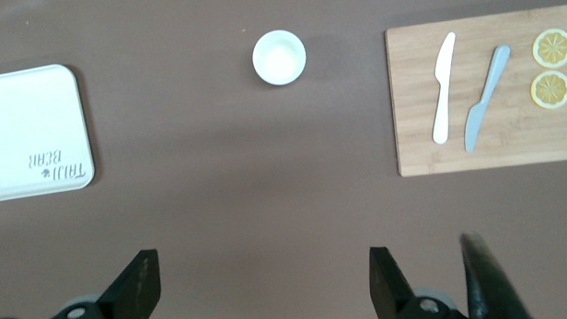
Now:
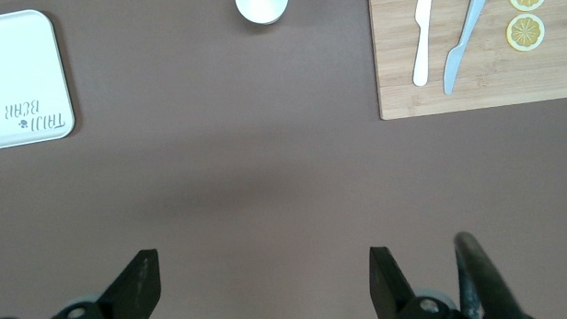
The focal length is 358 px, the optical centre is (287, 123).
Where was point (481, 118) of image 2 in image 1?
[504, 176]
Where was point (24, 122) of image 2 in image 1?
[46, 171]
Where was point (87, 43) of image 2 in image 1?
[108, 96]
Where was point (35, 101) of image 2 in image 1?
[57, 151]
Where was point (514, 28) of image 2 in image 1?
[539, 85]
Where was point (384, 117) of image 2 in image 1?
[402, 174]
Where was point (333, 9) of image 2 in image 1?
[351, 65]
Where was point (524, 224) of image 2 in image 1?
[552, 287]
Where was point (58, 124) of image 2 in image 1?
[79, 174]
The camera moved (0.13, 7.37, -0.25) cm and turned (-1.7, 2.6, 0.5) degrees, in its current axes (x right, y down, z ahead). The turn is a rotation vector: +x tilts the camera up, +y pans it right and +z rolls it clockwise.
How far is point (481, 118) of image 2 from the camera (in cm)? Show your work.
Match in image 1: (504, 176)
Lens distortion: small
Without the rotation = (504, 176) rotated by (1.7, -2.6, -0.5) degrees = (482, 162)
Parallax in y = 162 - 118 = 44 px
Pixels from centre = 162 - 123 = 39 px
Depth = (focal length * move down - pixels from centre * move ahead) / parallax = (358 * 7.37 - 39 * (-0.25)) / 44 = (2638.46 - (-9.75)) / 44 = 2648.21 / 44 = 60.2 cm
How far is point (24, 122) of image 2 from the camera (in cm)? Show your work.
Match in image 1: (46, 171)
Lens distortion: small
Without the rotation = (46, 171) rotated by (1.7, -2.6, -0.5) degrees = (23, 164)
Parallax in y = 164 - 122 = 42 px
Pixels from centre = 164 - 123 = 41 px
Depth = (focal length * move down - pixels from centre * move ahead) / parallax = (358 * 7.37 - 41 * (-0.25)) / 42 = (2638.46 - (-10.25)) / 42 = 2648.71 / 42 = 63.1 cm
